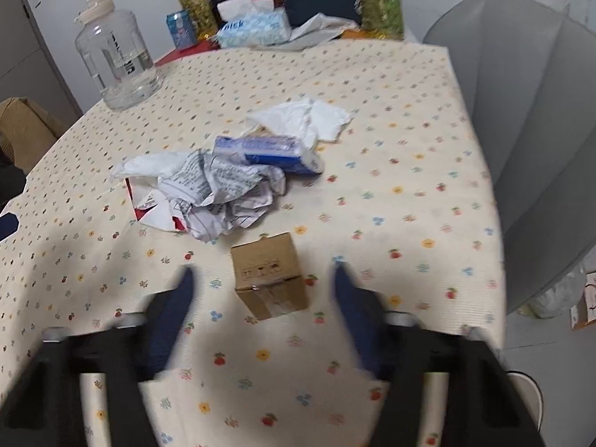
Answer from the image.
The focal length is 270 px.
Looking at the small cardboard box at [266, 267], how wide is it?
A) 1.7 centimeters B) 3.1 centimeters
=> B
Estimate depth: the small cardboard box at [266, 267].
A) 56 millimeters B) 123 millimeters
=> B
